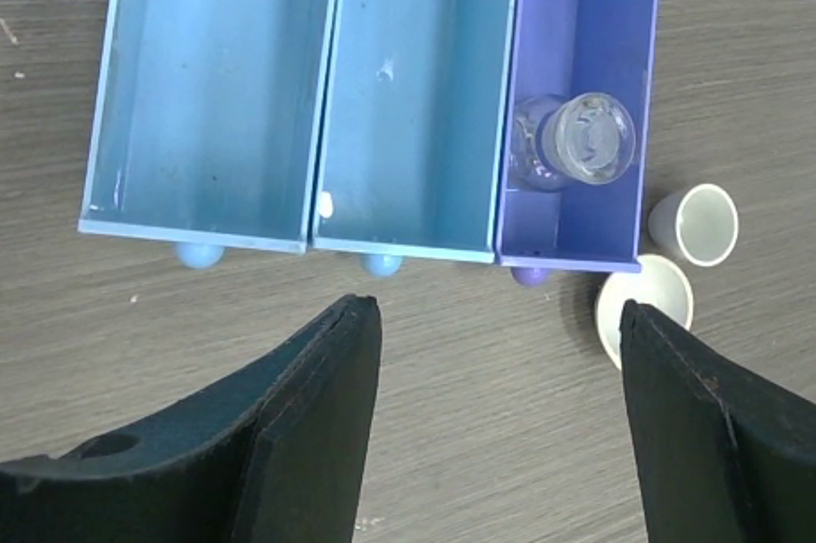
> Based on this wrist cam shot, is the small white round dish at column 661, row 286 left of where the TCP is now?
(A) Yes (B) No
B
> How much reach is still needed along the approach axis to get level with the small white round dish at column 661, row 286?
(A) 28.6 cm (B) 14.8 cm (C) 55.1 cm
B
